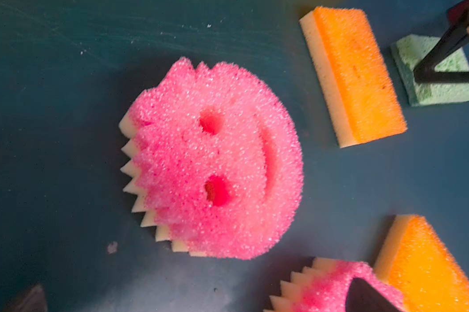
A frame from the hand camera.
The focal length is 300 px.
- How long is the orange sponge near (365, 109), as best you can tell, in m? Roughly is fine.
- 0.11 m
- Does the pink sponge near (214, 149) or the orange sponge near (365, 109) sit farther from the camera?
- The orange sponge
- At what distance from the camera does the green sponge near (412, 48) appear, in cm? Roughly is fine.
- 33 cm
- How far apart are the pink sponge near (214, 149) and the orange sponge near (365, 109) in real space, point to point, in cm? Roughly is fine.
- 16 cm
